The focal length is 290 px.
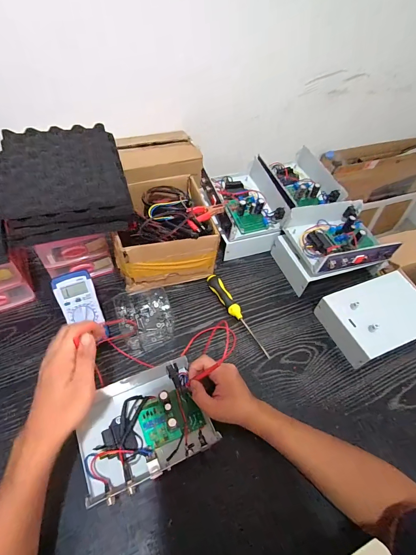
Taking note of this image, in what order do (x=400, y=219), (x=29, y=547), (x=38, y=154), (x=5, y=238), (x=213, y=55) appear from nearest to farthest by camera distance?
(x=29, y=547) → (x=5, y=238) → (x=38, y=154) → (x=213, y=55) → (x=400, y=219)

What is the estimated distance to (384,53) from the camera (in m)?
1.380

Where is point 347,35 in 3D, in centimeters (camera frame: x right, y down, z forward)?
(67.0, -115.5, 150.2)

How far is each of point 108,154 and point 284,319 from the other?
1.594 ft

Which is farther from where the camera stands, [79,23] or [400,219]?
[400,219]

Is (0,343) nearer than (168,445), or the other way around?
(168,445)

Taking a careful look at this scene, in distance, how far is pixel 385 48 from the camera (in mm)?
1371

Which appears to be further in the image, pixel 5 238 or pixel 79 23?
pixel 79 23

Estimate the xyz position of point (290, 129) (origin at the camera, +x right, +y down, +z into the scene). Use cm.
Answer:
(43.2, -76.7, 159.3)

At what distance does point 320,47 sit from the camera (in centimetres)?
161.4

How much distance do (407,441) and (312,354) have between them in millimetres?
210

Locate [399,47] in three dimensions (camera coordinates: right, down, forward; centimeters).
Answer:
(79.6, -94.9, 130.6)

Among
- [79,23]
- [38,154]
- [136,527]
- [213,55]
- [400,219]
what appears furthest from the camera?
[400,219]

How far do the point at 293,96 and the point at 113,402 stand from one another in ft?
5.392

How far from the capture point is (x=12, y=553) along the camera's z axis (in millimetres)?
266

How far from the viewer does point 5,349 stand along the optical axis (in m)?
0.545

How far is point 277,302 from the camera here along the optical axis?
663 mm

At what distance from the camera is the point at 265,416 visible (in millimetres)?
450

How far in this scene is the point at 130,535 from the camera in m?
0.386

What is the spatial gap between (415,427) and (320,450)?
0.221 m

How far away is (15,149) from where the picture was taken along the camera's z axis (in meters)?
0.541

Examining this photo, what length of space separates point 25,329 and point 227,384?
43.0cm

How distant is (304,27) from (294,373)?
6.401ft
